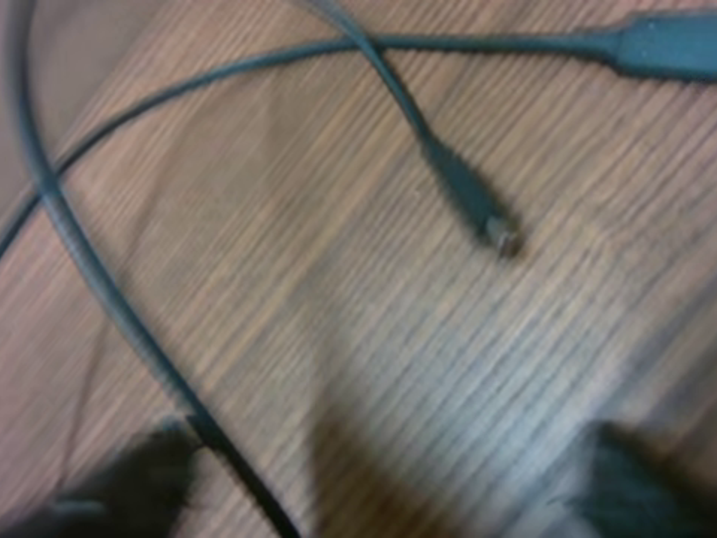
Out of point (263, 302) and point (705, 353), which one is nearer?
point (705, 353)

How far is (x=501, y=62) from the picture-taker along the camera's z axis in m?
0.141

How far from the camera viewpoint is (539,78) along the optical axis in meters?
0.133

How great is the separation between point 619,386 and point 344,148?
4.23 inches

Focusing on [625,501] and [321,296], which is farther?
[321,296]

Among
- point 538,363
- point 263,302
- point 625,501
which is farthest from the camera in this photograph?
point 263,302

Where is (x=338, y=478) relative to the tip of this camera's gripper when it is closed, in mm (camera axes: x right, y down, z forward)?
(-13, 20, 32)

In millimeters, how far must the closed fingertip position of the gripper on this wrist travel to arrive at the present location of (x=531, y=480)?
34

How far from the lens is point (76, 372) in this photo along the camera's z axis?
19.3cm

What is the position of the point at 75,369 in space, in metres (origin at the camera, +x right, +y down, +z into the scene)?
(-0.108, 0.039, 0.193)

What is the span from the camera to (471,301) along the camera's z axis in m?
0.123

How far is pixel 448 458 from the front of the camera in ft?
0.373

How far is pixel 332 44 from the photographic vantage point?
18.0cm

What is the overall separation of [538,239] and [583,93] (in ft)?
0.141

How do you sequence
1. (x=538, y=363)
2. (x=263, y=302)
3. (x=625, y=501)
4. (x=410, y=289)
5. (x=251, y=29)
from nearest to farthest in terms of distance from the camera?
(x=625, y=501)
(x=538, y=363)
(x=410, y=289)
(x=263, y=302)
(x=251, y=29)

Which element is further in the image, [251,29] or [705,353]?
[251,29]

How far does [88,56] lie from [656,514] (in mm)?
282

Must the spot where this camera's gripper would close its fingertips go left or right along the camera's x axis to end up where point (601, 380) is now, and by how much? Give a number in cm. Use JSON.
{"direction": "right", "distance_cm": 4.6}

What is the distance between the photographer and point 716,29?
10.8cm

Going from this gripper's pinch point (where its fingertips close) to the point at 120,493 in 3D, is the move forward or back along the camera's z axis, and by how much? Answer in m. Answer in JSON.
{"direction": "back", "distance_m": 0.022}

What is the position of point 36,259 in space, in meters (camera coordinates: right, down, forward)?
(-0.146, -0.004, 0.232)

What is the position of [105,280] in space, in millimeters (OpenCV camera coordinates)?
(-101, 4, 202)

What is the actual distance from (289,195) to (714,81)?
4.91 inches

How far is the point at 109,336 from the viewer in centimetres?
19.0

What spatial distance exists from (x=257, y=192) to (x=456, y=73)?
7.8cm

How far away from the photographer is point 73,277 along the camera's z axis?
0.699 ft

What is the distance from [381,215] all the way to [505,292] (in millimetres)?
45
